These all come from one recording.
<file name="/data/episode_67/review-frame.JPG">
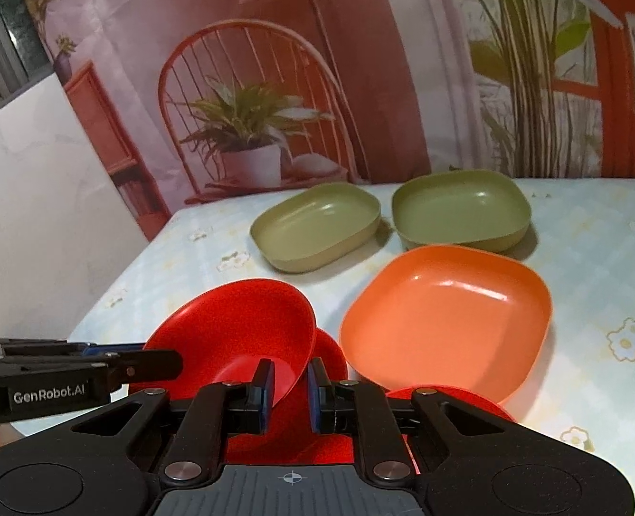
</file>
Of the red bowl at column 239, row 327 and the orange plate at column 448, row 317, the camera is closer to the red bowl.
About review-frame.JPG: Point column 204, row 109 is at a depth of 0.636 m.
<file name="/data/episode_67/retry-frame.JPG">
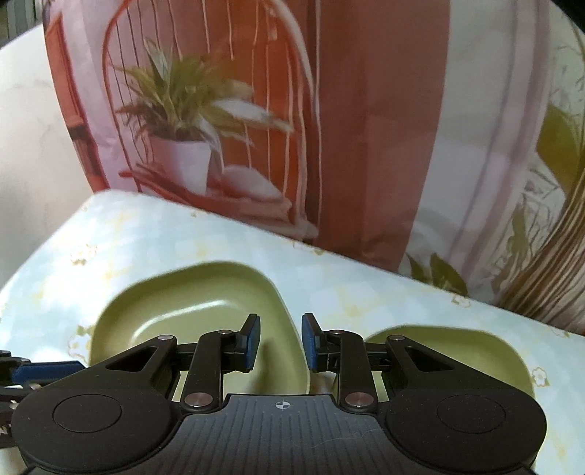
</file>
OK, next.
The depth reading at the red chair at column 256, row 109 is 0.265 m.
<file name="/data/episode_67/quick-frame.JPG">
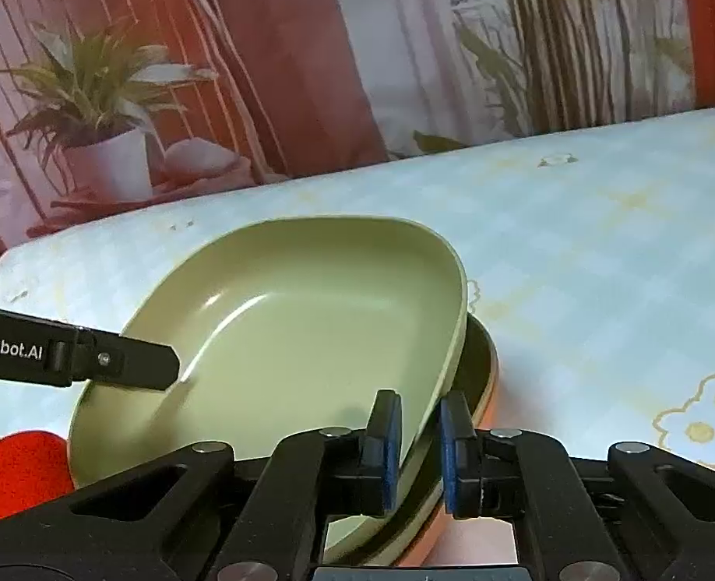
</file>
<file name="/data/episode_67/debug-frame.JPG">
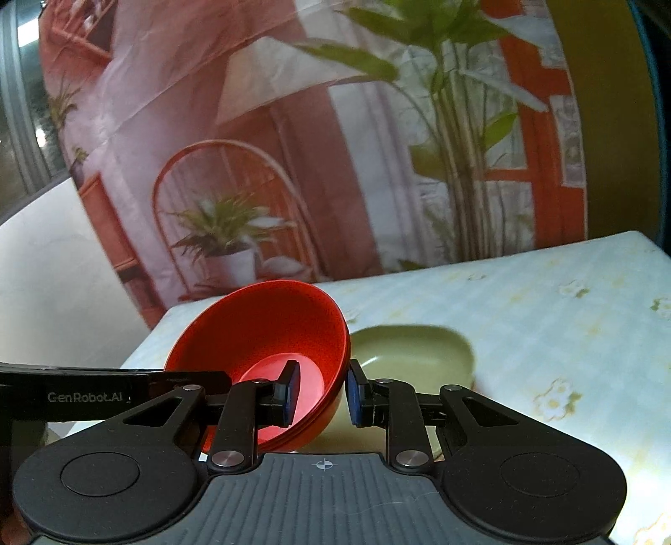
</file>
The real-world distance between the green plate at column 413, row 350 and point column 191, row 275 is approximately 0.650 m.
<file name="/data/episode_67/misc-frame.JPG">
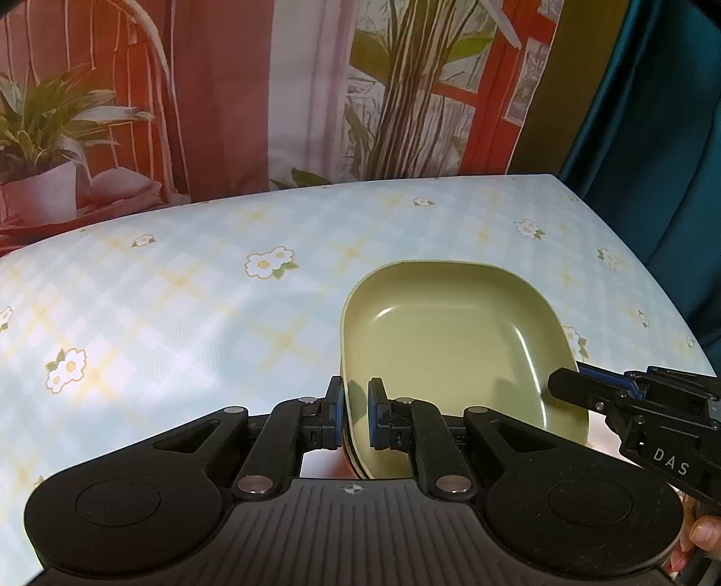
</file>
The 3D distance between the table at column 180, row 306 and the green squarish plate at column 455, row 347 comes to 0.196 m.
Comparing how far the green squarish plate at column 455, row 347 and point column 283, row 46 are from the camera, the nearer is the green squarish plate at column 455, row 347.
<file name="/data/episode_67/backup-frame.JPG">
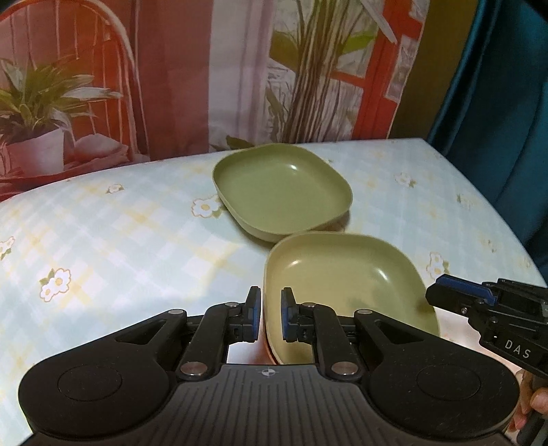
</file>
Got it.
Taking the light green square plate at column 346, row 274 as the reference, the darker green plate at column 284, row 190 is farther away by 0.086 m.
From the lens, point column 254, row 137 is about 0.433 m away.
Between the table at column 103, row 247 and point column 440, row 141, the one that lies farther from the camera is point column 440, row 141.
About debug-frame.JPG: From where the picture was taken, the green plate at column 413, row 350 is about 0.285 m away.
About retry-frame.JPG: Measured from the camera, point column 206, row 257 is 0.267 m away.
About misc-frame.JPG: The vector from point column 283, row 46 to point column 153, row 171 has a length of 0.212 m.
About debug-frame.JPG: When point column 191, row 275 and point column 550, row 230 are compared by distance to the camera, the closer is point column 550, row 230.
